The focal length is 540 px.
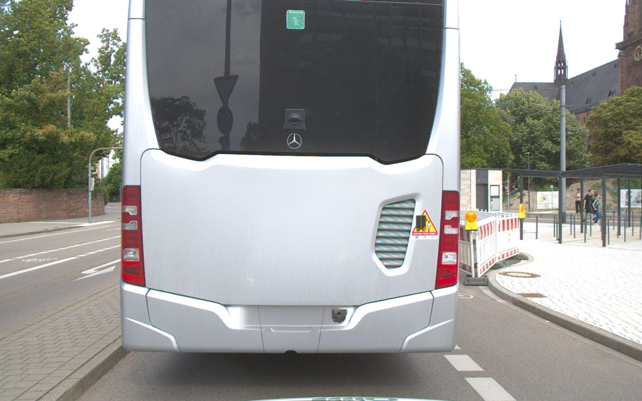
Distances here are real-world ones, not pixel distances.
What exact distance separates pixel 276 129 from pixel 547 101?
82184 mm

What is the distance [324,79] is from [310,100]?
18cm

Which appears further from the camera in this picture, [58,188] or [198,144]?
[58,188]

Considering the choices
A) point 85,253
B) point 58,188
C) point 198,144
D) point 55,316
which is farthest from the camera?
point 58,188

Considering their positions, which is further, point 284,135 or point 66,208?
point 66,208

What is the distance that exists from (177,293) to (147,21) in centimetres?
183

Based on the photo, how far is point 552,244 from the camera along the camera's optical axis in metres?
17.7

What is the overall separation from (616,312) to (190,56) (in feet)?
20.3

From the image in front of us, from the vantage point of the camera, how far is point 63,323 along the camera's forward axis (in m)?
6.07

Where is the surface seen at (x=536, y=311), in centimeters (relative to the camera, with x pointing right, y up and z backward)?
(292, -151, -749)

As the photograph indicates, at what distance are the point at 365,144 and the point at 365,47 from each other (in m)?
0.69

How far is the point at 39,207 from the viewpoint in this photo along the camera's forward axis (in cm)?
4076

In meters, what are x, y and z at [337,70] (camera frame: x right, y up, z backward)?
(0.08, 0.86, -3.84)

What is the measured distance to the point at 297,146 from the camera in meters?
3.79

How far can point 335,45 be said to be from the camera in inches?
148

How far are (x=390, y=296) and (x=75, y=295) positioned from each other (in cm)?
673

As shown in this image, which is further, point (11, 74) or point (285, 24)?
point (11, 74)

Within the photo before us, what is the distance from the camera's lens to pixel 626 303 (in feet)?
25.3

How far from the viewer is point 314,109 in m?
3.81

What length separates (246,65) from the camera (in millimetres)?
3724

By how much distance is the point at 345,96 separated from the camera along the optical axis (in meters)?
3.82

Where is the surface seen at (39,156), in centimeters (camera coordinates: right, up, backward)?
(-2211, 304, -4170)

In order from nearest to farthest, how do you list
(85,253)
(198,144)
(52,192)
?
(198,144) < (85,253) < (52,192)
